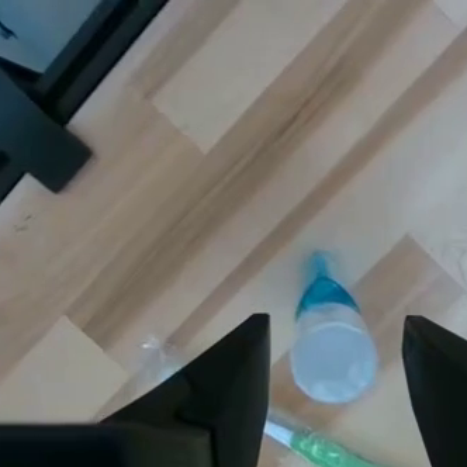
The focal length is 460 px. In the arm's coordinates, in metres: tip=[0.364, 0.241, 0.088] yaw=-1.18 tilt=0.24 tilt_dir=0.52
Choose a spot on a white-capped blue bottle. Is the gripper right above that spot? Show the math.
White-capped blue bottle: pixel (334, 353)
Spot straight below the gripper: (336, 324)
Gap right in the image ≈ 0.000 m
Gap up in the image ≈ -0.008 m
Image right, in the arm's axes = (cos(yaw), sin(yaw)) = (cos(-1.18), sin(-1.18)) = (0.381, -0.925)
Image up, in the arm's axes = (-sin(yaw), cos(yaw)) = (0.925, 0.381)
Move = gap right · image right + gap up · image up = 0.000 · (0.381, -0.925) + (-0.008) · (0.925, 0.381) = (-0.007, -0.003) m
Target = tip + move = (0.364, 0.241) + (-0.007, -0.003) = (0.357, 0.238) m
Length of the move = √((-0.007)² + (-0.003)²) = 0.008 m
Lined up (within 0.02 m)? 0.008 < 0.02, so yes
